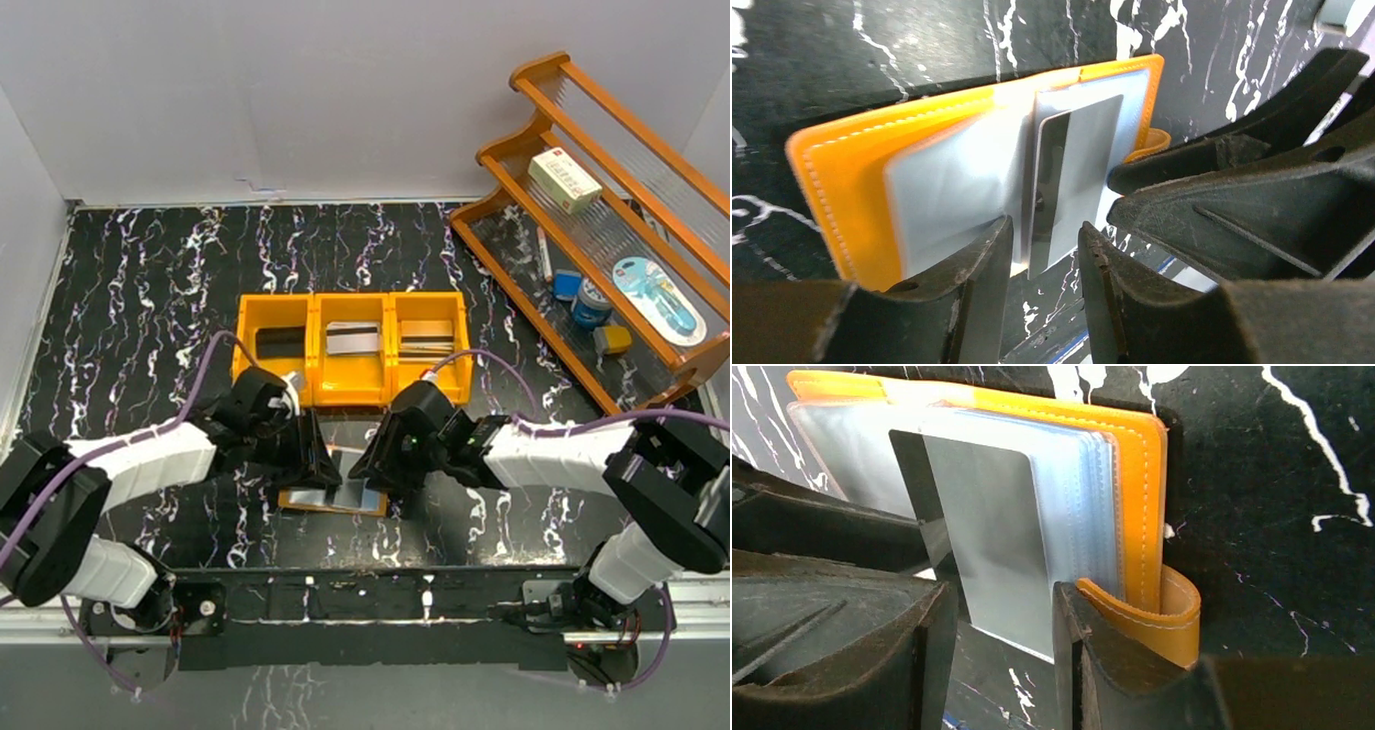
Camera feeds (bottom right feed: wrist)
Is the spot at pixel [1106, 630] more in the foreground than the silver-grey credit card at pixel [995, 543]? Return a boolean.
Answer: true
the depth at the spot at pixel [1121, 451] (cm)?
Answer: 11.0 centimeters
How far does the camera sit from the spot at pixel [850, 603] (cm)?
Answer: 15.2 centimeters
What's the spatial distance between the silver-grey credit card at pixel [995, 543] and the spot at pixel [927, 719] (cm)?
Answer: 6.3 centimeters
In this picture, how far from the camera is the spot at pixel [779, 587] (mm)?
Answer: 141 millimeters
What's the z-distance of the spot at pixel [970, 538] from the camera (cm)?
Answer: 15.9 centimeters
